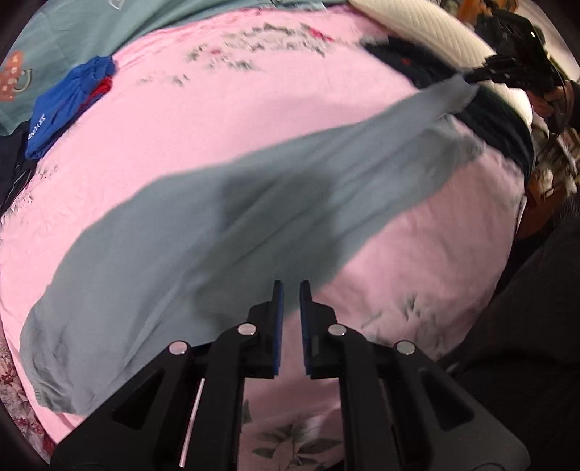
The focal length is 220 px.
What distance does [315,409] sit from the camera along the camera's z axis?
0.133 metres

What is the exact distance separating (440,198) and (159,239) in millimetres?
292

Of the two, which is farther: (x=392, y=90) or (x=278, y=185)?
(x=392, y=90)

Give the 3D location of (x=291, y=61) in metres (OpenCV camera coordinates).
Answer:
(0.004, -0.284, 0.293)

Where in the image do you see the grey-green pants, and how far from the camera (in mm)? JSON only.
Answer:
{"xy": [253, 217], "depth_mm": 174}

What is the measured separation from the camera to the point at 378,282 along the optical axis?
175 millimetres

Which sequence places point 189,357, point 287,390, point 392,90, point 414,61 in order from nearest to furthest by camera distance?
point 189,357 < point 287,390 < point 392,90 < point 414,61

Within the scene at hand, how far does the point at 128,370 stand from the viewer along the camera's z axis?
0.430ft

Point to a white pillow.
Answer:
(428,32)

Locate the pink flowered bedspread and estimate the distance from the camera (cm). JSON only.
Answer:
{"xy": [203, 120], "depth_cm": 23.3}

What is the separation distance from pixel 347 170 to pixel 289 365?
175 mm

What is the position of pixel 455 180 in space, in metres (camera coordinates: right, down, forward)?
(0.213, -0.066, 0.224)

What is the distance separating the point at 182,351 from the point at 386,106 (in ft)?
1.171

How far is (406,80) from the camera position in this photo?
1.098 feet

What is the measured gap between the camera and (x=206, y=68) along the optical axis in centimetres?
27.2

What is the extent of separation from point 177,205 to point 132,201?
5.8 cm

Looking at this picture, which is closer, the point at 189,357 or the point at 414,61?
the point at 189,357

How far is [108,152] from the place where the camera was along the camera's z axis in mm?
211

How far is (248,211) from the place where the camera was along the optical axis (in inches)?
6.92

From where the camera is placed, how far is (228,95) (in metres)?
0.251
